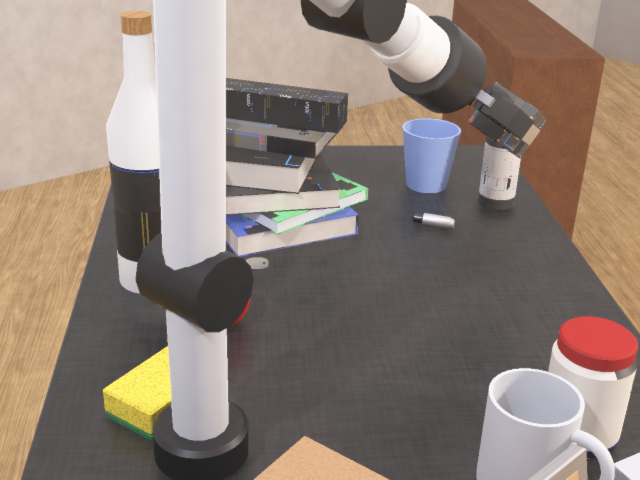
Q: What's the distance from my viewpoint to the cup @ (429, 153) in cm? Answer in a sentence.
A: I'd estimate 119.8 cm.
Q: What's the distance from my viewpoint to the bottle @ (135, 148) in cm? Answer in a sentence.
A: I'd estimate 89.0 cm.
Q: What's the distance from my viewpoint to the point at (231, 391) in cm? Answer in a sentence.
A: I'd estimate 82.1 cm.
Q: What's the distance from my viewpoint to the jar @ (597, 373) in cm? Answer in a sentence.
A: I'd estimate 70.9 cm.
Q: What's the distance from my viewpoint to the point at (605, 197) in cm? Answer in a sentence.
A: I'd estimate 310.6 cm.
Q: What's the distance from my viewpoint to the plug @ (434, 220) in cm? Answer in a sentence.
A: I'd estimate 113.1 cm.
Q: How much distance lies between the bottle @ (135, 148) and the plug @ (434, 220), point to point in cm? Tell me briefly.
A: roughly 42.0 cm
